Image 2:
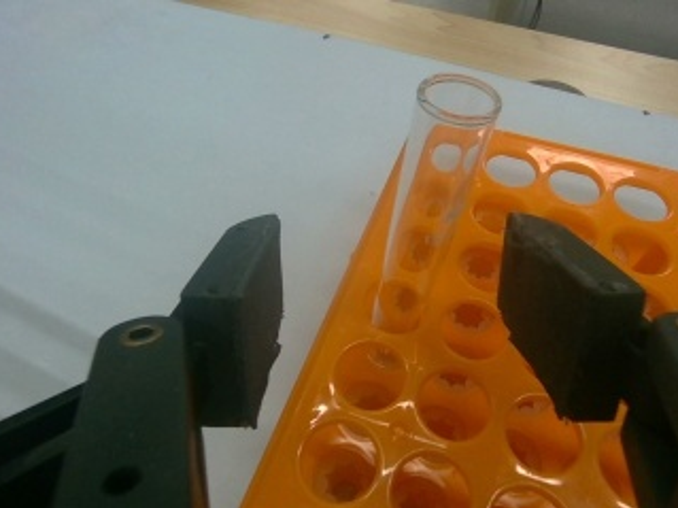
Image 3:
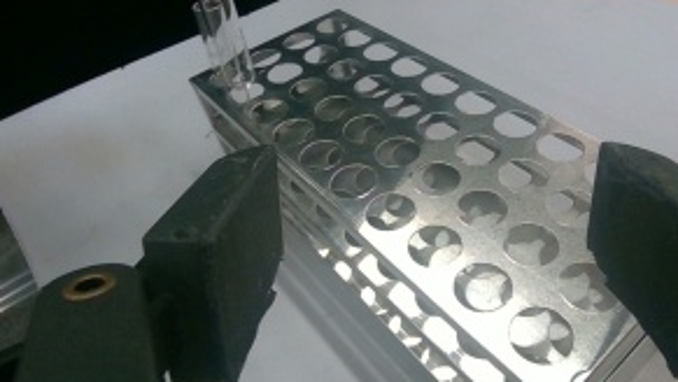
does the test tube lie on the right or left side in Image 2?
Right.
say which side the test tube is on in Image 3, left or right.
Left.
